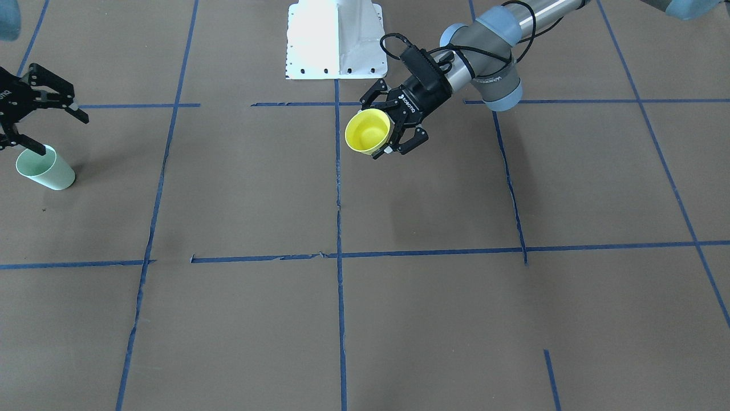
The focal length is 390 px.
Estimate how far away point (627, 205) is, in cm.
91.9
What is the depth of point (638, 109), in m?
1.032
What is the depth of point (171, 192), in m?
0.878
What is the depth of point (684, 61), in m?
1.121
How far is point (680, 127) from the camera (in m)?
1.016
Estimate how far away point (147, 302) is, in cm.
78.0
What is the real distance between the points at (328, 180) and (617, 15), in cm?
102.8
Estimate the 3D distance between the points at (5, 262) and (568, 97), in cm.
134.5
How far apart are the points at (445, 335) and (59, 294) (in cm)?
76.6
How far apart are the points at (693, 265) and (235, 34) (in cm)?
124.4
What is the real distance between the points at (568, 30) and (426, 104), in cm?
74.0
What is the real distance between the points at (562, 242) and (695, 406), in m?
0.377
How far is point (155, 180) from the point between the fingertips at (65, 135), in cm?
24.2
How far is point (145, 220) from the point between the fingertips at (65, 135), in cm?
24.6
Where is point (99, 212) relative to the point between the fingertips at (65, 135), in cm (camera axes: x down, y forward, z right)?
12.9, 19.6, -7.6
